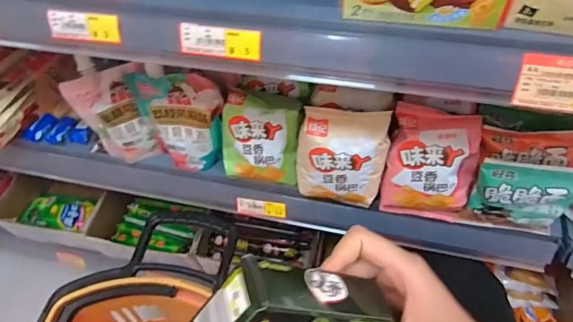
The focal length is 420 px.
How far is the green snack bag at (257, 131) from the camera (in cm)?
51.6
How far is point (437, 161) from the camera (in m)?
0.454
